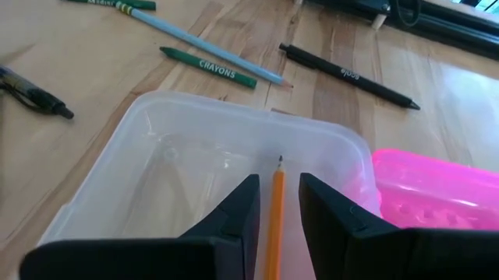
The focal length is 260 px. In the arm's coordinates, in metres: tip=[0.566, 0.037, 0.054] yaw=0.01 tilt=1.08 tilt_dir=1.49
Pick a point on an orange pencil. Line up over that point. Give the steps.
Orange pencil: pixel (273, 264)
Going straight down, the gripper lands at: (257, 226)
Error right in the picture ≈ 0.008 m
Error up in the picture ≈ -0.020 m
Picture right, in the arm's axes = (cos(yaw), sin(yaw)) = (cos(0.01), sin(0.01)) = (1.000, 0.010)
Picture up, in the arm's axes = (-sin(yaw), cos(yaw)) = (-0.010, 1.000)
Move = error right · picture right + error up · picture up = 0.008 · (1.000, 0.010) + (-0.020) · (-0.010, 1.000) = (0.008, -0.020) m
Goal = tip + move = (0.566, 0.037) + (0.008, -0.020) = (0.574, 0.017) m
Distance to move = √(0.008² + (-0.020)²) = 0.022 m
Lined up before the move (within 0.02 m)? 0.022 ≥ 0.02, so no
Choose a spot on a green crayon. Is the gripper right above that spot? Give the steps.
Green crayon: pixel (174, 54)
Going straight down, the gripper lands at: (257, 226)
Error right in the picture ≈ -0.074 m
Error up in the picture ≈ 0.137 m
Picture right, in the arm's axes = (cos(yaw), sin(yaw)) = (cos(0.01), sin(0.01)) = (1.000, 0.010)
Picture up, in the arm's axes = (-sin(yaw), cos(yaw)) = (-0.010, 1.000)
Move = error right · picture right + error up · picture up = -0.074 · (1.000, 0.010) + 0.137 · (-0.010, 1.000) = (-0.075, 0.136) m
Goal = tip + move = (0.566, 0.037) + (-0.075, 0.136) = (0.491, 0.173) m
Distance to move = √((-0.075)² + 0.136²) = 0.155 m
Lined up (within 0.02 m)? 0.155 ≥ 0.02, so no
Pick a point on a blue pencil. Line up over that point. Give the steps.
Blue pencil: pixel (239, 61)
Going straight down, the gripper lands at: (257, 226)
Error right in the picture ≈ -0.019 m
Error up in the picture ≈ 0.144 m
Picture right, in the arm's axes = (cos(yaw), sin(yaw)) = (cos(0.01), sin(0.01)) = (1.000, 0.010)
Picture up, in the arm's axes = (-sin(yaw), cos(yaw)) = (-0.010, 1.000)
Move = error right · picture right + error up · picture up = -0.019 · (1.000, 0.010) + 0.144 · (-0.010, 1.000) = (-0.020, 0.144) m
Goal = tip + move = (0.566, 0.037) + (-0.020, 0.144) = (0.546, 0.181) m
Distance to move = √((-0.020)² + 0.144²) = 0.145 m
Lined up before the move (within 0.02 m)? 0.145 ≥ 0.02, so no
